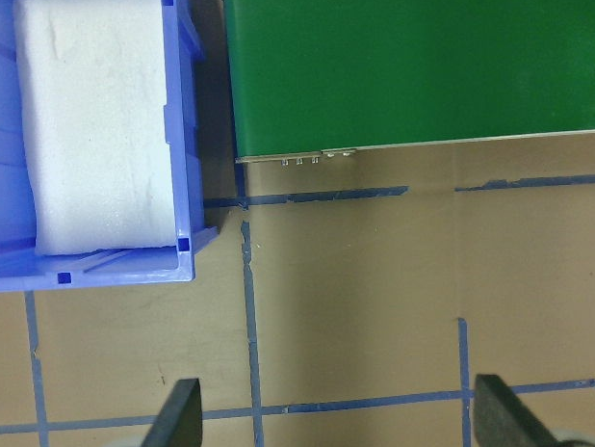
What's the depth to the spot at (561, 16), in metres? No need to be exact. 0.42m.
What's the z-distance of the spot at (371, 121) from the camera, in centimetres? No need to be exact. 42cm.
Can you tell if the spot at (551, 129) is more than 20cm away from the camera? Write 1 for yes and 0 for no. 1
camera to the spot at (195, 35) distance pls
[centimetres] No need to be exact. 42cm.
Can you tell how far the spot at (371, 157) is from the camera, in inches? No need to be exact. 19in.
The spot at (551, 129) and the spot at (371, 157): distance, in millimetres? 176mm.
